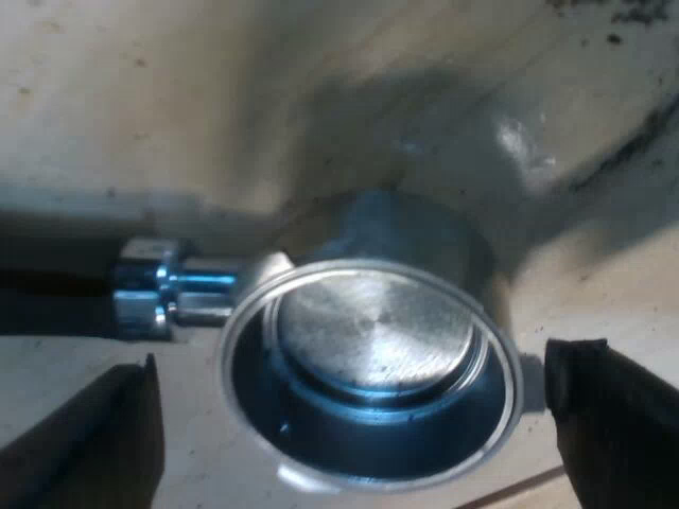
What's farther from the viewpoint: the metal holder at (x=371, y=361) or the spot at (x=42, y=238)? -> The spot at (x=42, y=238)
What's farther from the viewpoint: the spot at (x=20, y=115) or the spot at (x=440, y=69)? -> The spot at (x=20, y=115)
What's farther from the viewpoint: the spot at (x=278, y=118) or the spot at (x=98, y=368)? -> The spot at (x=98, y=368)
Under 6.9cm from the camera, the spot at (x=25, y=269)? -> No
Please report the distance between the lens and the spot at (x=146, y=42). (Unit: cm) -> About 13.7cm
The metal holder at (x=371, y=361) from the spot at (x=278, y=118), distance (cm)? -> About 5.6cm
